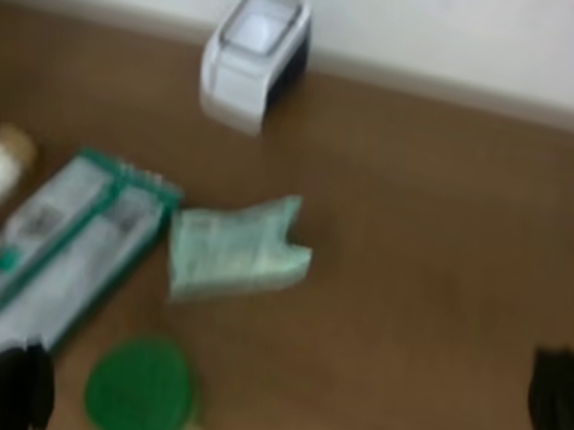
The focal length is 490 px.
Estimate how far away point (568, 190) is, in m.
0.485
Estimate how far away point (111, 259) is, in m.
0.437
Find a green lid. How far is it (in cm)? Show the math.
Position in the image: (139, 402)
Endpoints: (85, 392), (192, 392)
Apparent size = 192 - 85 = 107 px
True size: about 6.6 cm
Depth = focal length * true size / apparent size = 490 * 6.6 / 107 = 30.2 cm
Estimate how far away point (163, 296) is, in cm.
42.9
